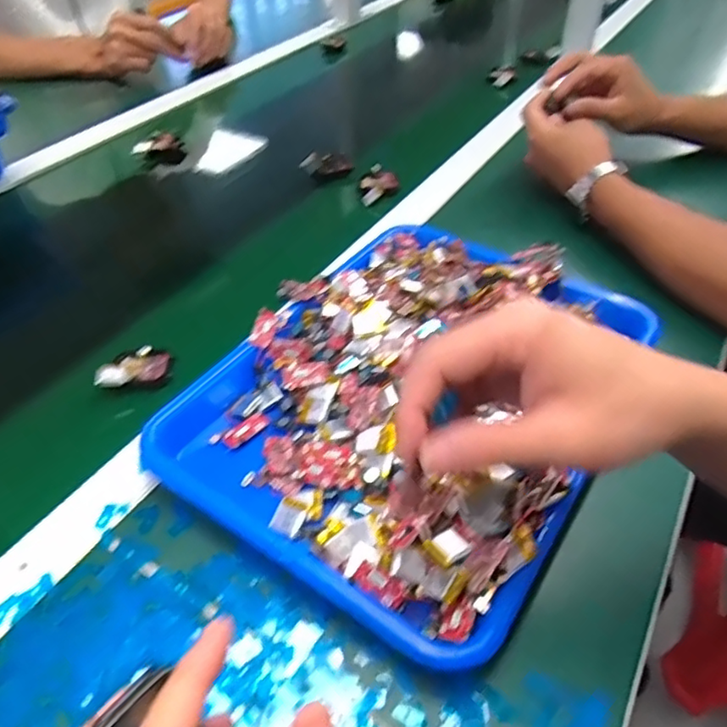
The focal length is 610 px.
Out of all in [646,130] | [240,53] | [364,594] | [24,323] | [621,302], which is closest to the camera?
[364,594]

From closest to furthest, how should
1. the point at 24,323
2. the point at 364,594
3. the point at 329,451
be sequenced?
the point at 364,594
the point at 329,451
the point at 24,323

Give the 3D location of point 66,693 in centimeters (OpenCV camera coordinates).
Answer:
(-15.2, 16.8, 31.0)

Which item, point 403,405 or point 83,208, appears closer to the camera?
point 403,405

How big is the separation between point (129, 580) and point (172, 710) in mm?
178

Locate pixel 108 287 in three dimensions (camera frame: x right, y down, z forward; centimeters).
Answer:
(-53.5, -15.9, 127.6)

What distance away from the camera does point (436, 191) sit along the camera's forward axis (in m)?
1.141

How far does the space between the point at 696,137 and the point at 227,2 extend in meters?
0.870

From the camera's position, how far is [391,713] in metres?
0.305

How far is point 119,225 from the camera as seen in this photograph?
1.256 metres

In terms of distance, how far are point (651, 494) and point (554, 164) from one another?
35.1cm

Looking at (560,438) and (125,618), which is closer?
(560,438)

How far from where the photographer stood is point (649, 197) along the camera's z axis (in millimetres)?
538

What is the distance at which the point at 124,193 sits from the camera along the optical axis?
4.087ft

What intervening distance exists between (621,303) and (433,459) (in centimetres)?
30.3

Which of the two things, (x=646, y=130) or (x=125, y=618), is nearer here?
(x=125, y=618)

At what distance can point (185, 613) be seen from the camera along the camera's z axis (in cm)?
33.7

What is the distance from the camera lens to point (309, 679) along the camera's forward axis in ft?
1.037

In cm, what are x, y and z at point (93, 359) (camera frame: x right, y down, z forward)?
(-43.6, -0.6, 98.1)

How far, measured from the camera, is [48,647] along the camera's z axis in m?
0.325

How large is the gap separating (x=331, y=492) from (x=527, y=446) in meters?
0.163

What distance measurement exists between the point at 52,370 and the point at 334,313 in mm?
779

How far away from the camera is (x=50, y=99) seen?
3.120ft
